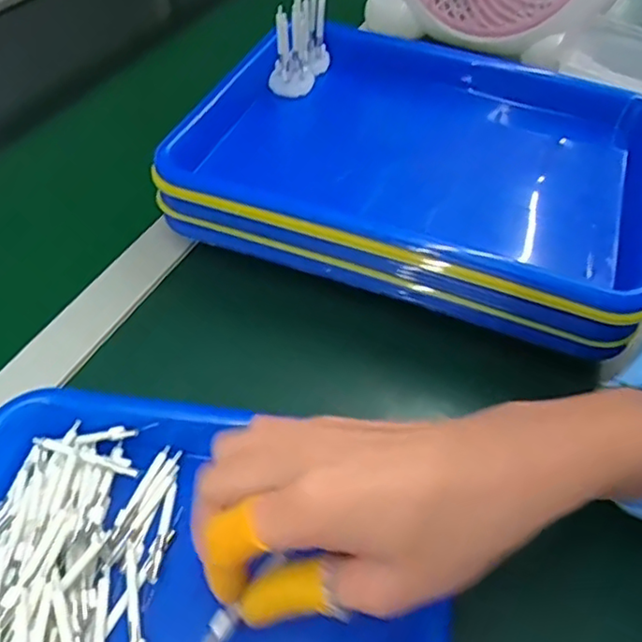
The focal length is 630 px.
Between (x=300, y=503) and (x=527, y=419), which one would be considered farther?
(x=527, y=419)

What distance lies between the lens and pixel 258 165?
0.50m

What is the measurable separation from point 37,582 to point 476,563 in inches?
7.54

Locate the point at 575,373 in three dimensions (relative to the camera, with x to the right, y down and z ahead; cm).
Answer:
(16.0, 3.3, 39.8)

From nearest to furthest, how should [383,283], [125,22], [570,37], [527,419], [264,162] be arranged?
[527,419] < [383,283] < [264,162] < [570,37] < [125,22]

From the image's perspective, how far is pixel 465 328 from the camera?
0.41 m

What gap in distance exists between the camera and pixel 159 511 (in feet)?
1.09

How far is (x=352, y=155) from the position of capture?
0.52m

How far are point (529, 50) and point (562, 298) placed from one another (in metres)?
0.34

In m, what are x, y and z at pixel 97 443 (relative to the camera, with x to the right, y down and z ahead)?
(-0.123, 0.067, 0.353)

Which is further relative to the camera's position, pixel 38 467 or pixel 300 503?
pixel 38 467

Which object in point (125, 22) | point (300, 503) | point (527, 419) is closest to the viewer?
point (300, 503)

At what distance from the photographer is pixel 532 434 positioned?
10.32 inches

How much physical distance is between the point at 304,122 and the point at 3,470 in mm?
340

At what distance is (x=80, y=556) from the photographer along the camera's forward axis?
0.30 meters

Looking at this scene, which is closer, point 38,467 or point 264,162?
point 38,467

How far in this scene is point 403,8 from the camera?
615 mm

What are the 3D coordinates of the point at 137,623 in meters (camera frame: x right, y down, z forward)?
(-0.084, 0.138, 0.294)

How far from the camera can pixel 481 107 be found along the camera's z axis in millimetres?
516

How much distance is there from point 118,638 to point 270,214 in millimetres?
244

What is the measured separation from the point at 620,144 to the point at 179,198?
33.8cm

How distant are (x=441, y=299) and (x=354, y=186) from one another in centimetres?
15.9

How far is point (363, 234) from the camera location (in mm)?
386
